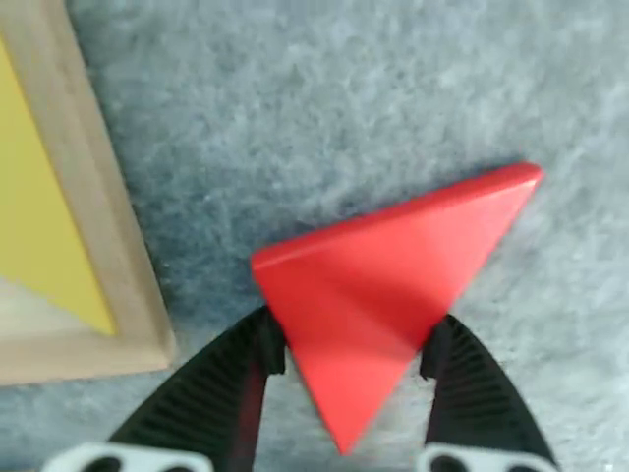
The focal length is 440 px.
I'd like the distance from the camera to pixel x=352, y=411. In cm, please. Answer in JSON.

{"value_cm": 12.5}

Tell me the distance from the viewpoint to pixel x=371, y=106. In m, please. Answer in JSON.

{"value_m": 0.095}

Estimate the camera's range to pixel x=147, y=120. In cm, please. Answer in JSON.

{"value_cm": 9.7}

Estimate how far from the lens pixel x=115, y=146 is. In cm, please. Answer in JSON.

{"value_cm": 9.9}

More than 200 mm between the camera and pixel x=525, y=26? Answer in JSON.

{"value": false}

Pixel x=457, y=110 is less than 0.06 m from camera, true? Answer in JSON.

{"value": false}

